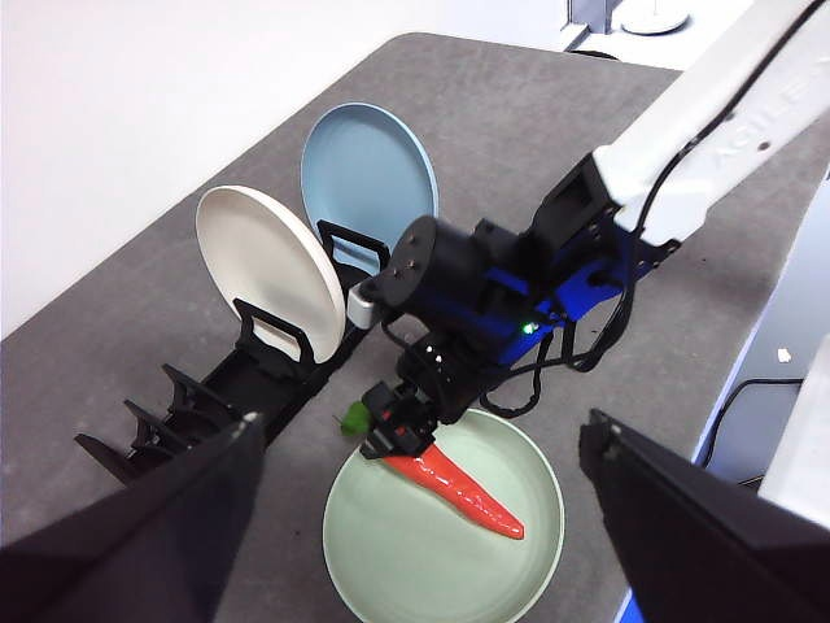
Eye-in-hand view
(1) If I wanted my jaws lined up with the carrot, how far would I slide sideways? Write numbers in words.
Solution: right: three centimetres
(2) How deep is the carrot relative to the fingertips, in the gripper's pointing direction? Write numbers in words.
Solution: thirty centimetres
